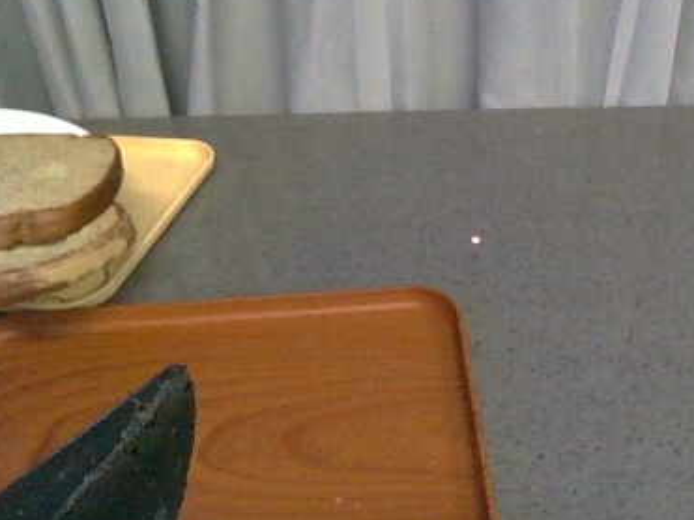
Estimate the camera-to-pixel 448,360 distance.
0.437 m
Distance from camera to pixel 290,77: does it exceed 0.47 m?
Yep
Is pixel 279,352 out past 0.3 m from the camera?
Yep
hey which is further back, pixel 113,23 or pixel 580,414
Pixel 113,23
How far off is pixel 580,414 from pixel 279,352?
0.178 m
